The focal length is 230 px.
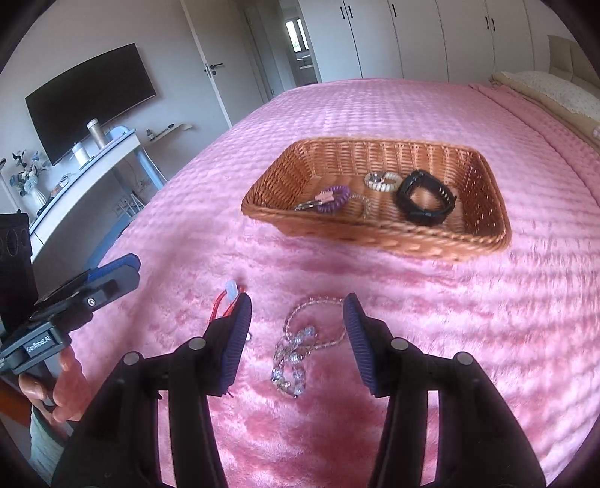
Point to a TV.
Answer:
(90, 101)

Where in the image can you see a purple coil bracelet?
[338, 201]

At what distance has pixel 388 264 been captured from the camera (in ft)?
0.749

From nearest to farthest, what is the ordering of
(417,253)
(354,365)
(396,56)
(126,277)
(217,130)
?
(126,277) < (354,365) < (417,253) < (396,56) < (217,130)

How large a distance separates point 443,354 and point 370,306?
83 millimetres

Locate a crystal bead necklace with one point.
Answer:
(296,349)

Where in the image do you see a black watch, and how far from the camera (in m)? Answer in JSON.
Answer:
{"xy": [425, 199], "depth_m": 0.261}

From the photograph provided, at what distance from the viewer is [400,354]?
70 mm

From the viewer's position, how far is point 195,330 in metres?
0.225

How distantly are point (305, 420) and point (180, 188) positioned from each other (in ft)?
1.782

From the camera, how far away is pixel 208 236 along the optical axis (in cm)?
33.2

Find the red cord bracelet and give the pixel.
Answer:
(225, 304)

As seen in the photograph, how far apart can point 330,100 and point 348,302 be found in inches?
33.47

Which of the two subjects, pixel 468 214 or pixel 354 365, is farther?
pixel 468 214

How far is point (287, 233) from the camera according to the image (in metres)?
0.286

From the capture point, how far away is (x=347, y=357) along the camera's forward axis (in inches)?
6.89

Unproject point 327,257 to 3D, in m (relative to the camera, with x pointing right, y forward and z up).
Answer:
(0.031, 0.254, -0.015)

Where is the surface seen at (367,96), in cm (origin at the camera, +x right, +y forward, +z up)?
(25.4, 70.5, 54.4)

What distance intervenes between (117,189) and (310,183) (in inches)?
61.92

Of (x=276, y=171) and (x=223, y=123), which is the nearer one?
(x=276, y=171)

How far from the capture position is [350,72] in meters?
1.534

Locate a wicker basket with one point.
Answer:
(375, 240)

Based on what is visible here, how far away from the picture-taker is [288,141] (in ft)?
1.682
